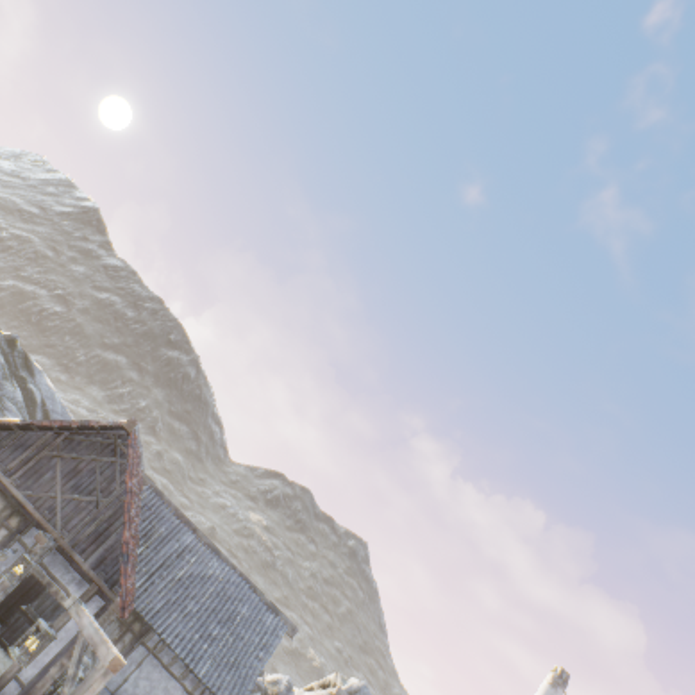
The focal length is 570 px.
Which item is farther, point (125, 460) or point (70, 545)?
point (125, 460)

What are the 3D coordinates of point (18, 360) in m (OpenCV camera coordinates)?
(-19.39, 0.76, 31.83)

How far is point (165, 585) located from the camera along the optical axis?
18.0 m

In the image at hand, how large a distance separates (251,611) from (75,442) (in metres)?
9.53

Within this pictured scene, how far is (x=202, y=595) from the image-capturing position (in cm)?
1874

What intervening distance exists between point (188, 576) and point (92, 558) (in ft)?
21.8

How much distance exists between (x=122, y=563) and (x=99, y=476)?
2.25 meters

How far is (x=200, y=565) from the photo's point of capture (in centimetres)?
1953

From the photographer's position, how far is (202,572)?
19.4 metres

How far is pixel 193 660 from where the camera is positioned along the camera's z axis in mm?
16977

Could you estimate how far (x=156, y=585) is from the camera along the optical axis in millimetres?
17816

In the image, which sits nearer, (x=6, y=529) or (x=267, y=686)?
(x=6, y=529)

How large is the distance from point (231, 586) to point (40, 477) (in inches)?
355

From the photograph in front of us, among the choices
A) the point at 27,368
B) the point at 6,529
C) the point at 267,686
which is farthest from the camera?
the point at 27,368

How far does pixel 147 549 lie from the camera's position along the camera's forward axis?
18.6m

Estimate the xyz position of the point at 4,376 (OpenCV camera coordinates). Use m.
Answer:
(-18.69, 1.57, 29.35)

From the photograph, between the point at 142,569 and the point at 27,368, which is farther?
the point at 27,368

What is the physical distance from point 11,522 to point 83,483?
177 centimetres

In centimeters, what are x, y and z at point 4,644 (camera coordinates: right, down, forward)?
(-950, 816, 1508)

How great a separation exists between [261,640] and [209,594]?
7.59ft

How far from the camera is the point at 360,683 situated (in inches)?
1139

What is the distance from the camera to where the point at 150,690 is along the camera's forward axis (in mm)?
16969

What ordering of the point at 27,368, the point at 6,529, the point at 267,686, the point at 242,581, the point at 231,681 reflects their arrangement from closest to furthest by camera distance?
the point at 6,529, the point at 231,681, the point at 242,581, the point at 267,686, the point at 27,368
